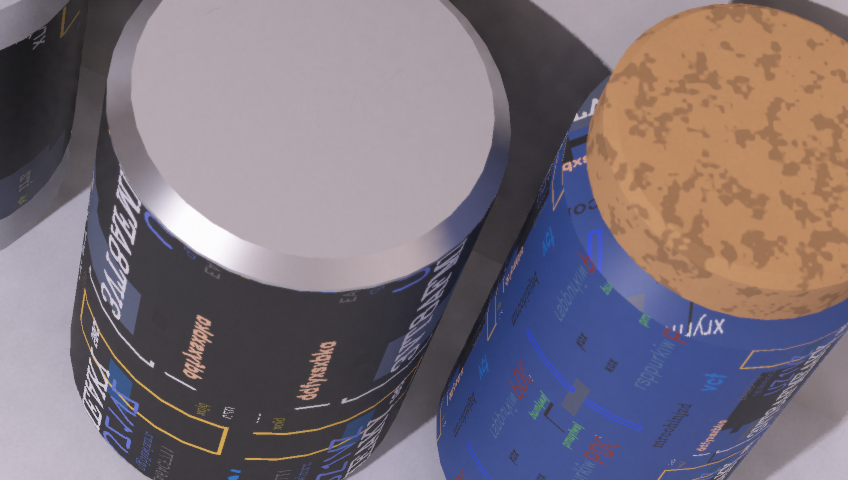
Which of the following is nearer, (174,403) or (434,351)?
(174,403)

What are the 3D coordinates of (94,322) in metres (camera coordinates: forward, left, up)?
(0.461, 0.065, -0.016)

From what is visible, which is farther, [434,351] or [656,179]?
[434,351]

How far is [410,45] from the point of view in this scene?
0.42m

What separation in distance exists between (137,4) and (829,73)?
0.559 ft

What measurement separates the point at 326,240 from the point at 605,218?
4.8 cm

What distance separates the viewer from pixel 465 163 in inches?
16.36

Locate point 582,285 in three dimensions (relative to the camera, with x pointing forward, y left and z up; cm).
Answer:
(40.8, -2.8, -0.8)

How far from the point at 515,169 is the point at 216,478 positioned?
0.305ft

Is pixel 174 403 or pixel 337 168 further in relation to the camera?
pixel 174 403

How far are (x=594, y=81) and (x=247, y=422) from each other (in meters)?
0.10

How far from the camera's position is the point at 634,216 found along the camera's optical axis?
0.39m

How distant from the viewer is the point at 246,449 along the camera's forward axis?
18.22 inches

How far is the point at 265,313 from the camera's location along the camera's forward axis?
1.349 ft

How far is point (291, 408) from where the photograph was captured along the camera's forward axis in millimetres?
446

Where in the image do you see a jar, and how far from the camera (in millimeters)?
[668, 263], 388 millimeters

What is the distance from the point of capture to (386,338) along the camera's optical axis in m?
0.43

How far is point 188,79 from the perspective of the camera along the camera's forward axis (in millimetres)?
412
